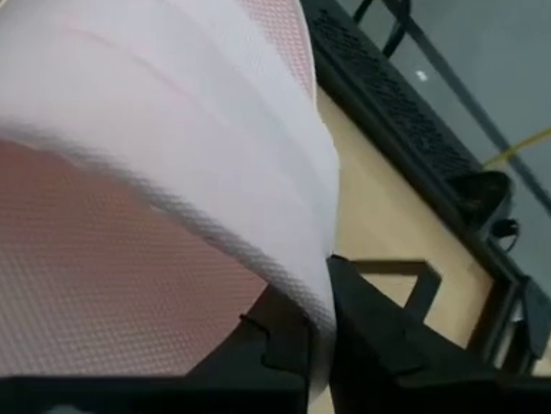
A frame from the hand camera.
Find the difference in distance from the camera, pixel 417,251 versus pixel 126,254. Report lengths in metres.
About 0.294 meters.
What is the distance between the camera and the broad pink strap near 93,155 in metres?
About 0.069 meters.
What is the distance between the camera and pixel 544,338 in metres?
About 0.473 meters.
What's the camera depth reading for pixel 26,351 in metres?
About 0.124 meters.
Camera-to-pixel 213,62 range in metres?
About 0.103 meters.
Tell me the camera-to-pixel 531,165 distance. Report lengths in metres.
About 2.040 meters.
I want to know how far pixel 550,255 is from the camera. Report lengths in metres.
About 2.047 meters.
